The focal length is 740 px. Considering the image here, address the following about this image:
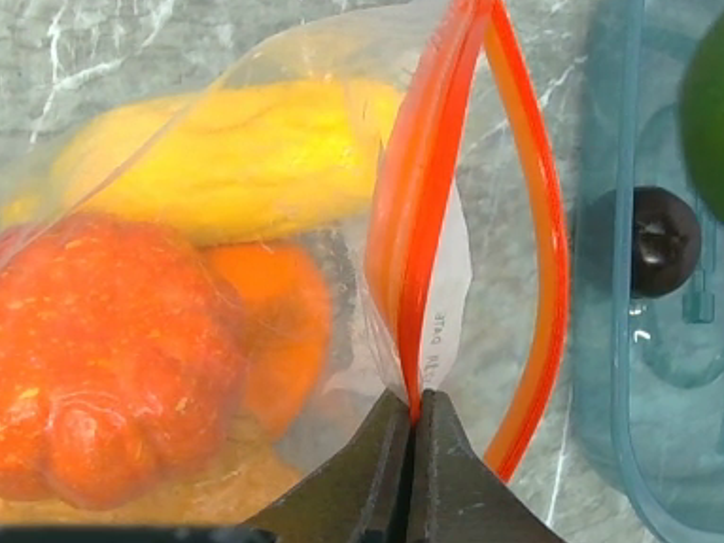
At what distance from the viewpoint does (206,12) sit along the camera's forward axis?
355 mm

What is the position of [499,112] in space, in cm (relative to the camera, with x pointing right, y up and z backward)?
(7.7, 8.8, -40.9)

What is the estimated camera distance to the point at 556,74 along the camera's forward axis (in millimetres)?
426

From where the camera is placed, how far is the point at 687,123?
0.829 ft

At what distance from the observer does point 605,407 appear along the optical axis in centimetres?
37.7

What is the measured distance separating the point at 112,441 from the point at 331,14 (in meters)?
0.257

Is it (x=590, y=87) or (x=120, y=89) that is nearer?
(x=120, y=89)

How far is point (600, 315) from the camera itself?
0.408m

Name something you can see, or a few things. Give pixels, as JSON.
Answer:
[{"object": "zipper", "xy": [539, 218]}]

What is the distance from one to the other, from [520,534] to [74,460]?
5.66 inches

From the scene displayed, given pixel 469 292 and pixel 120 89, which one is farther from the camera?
pixel 469 292

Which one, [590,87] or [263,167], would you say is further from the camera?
[590,87]

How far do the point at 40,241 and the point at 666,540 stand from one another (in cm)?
28.9

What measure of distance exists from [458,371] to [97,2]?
0.237 meters

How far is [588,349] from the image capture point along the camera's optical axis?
0.404 m

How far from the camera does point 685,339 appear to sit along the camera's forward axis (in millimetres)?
442

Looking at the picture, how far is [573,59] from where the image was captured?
0.432 m

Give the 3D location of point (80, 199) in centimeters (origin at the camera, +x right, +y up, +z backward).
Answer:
(-8.1, 2.0, -22.6)
